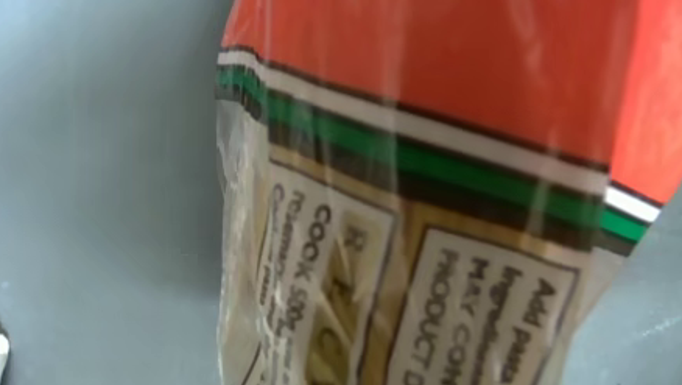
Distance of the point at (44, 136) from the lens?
4.8 inches
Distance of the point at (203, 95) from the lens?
4.5 inches
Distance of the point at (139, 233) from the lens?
4.8 inches
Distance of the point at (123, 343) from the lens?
4.9 inches
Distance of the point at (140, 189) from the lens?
4.7 inches
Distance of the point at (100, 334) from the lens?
4.9 inches
